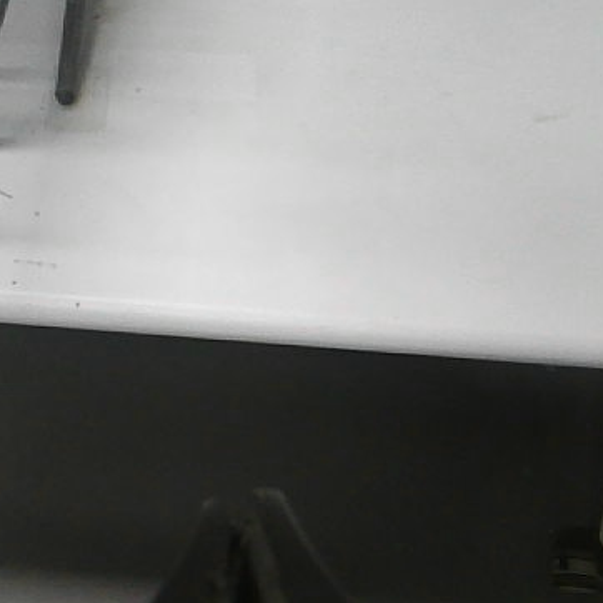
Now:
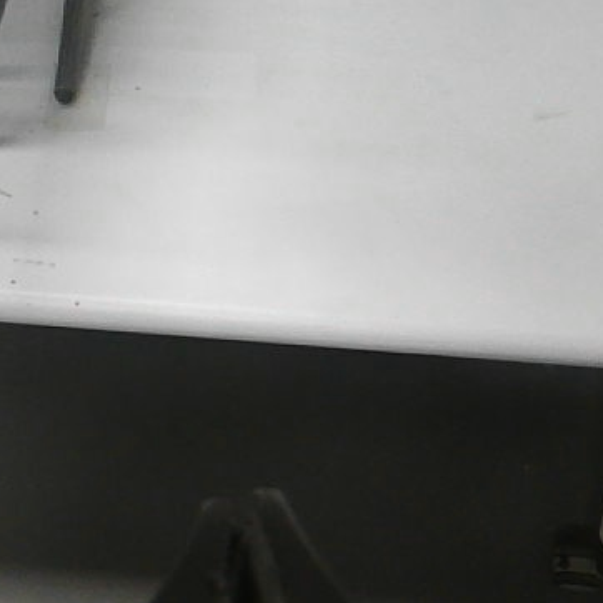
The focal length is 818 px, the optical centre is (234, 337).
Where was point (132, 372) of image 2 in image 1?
[132, 373]
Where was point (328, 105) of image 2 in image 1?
[329, 107]
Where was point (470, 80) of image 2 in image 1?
[470, 82]
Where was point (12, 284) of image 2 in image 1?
[13, 284]
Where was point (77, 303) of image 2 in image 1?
[78, 304]
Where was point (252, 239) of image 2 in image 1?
[252, 240]
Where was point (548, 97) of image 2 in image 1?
[548, 99]
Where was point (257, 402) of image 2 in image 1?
[257, 404]
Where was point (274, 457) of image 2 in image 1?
[273, 458]
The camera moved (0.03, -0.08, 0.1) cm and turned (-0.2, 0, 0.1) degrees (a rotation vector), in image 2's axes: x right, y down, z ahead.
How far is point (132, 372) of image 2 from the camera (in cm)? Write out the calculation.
Same point in image 1: (132, 373)
Lens distortion: small
Without the rotation = (132, 373) rotated by (0.2, 0, -0.1) degrees = (132, 370)
Shift in y = 370 − 372 = -2 px, too small to triangulate
Depth by eye ≈ 111.1 cm
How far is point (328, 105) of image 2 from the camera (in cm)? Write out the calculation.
Same point in image 1: (329, 107)
Lens distortion: small
Without the rotation = (329, 107) rotated by (0.2, 0, -0.1) degrees = (329, 104)
Shift in x = 329 − 328 = 1 px, too small to triangulate
Depth by eye ≈ 41.7 cm
